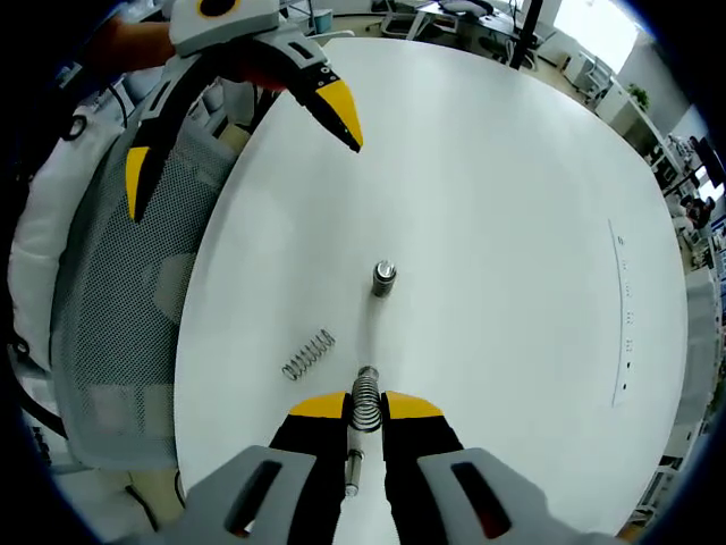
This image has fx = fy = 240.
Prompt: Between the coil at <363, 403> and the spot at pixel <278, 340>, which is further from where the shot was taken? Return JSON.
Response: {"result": "spot at pixel <278, 340>"}

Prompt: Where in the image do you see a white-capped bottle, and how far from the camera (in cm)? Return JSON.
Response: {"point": null, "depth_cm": null}

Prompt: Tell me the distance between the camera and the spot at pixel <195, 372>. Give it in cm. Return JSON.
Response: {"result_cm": 19.1}

